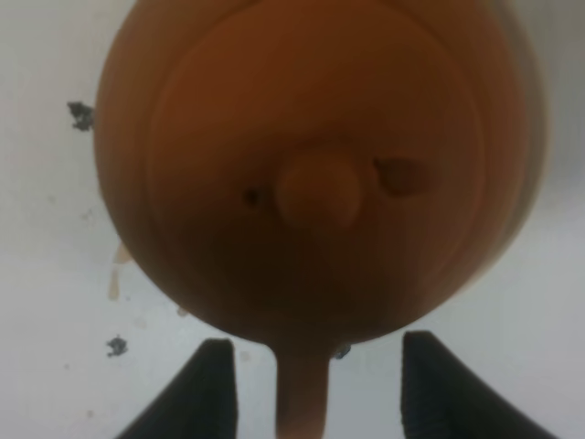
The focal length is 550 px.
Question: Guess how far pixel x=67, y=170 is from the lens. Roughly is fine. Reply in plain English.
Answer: 16 cm from the camera.

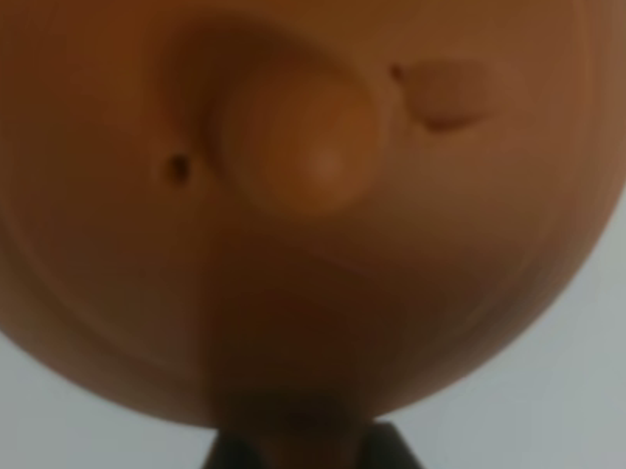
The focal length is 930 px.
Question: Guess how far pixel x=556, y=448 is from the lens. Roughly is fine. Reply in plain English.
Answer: 39 cm from the camera.

